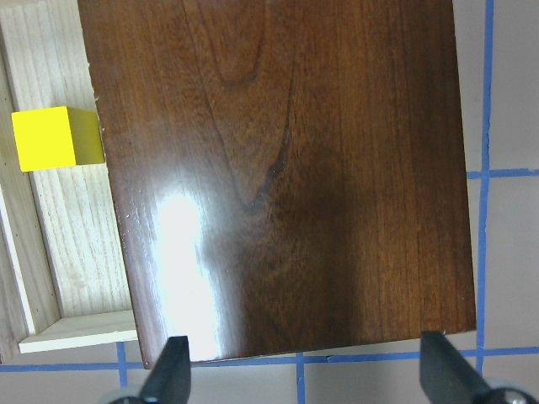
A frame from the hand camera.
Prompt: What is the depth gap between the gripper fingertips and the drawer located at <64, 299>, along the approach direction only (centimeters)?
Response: 29.0 cm

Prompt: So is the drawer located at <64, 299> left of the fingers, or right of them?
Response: Left

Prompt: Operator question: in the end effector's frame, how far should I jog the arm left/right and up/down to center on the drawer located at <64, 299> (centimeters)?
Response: Left: 25.7 cm, then down: 8.7 cm

